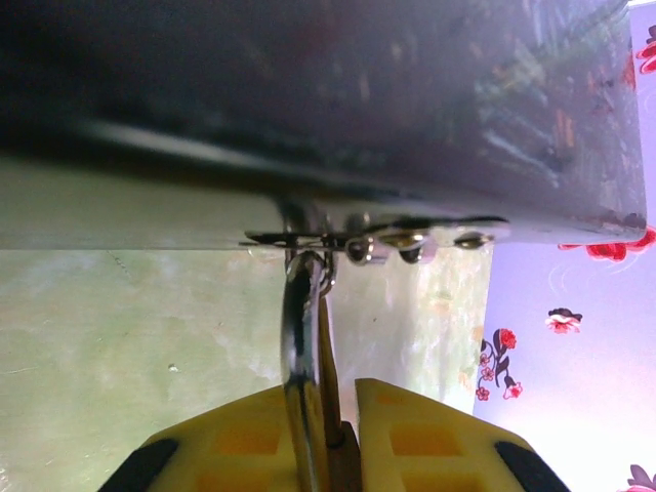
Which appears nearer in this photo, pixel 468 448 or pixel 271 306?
pixel 468 448

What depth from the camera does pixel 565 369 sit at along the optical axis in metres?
0.57

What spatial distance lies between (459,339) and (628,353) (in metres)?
0.26

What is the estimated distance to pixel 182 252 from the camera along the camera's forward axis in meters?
0.15

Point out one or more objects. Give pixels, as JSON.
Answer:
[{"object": "latch fittings", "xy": [410, 244]}]

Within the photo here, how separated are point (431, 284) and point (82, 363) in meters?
0.31

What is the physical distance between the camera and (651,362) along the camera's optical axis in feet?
1.71

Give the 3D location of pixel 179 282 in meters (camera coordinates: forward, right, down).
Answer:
(0.155, -0.057, 0.014)

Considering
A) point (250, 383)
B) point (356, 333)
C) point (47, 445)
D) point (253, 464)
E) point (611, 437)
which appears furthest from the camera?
point (611, 437)

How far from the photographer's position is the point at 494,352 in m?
0.62

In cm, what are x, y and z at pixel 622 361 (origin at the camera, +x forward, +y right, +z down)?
(53.9, 39.8, 15.6)

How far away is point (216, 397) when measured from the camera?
6.85 inches

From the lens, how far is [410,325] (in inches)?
13.68

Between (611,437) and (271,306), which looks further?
(611,437)

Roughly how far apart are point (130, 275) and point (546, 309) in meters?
0.61

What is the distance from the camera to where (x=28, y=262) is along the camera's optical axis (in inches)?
4.43

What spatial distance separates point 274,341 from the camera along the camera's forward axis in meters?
0.20

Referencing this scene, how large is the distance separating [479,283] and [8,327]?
51.5 centimetres
